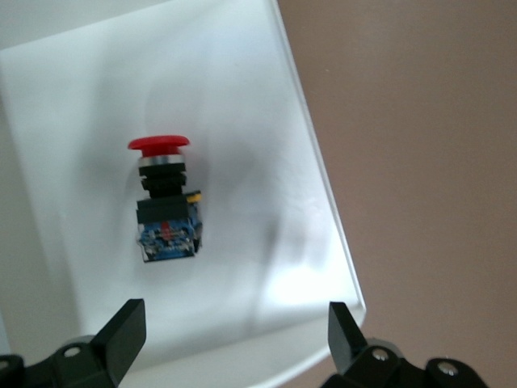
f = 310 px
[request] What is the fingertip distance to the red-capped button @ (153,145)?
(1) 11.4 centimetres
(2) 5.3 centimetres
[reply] 1
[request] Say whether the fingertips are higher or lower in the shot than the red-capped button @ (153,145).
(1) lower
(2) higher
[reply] 1
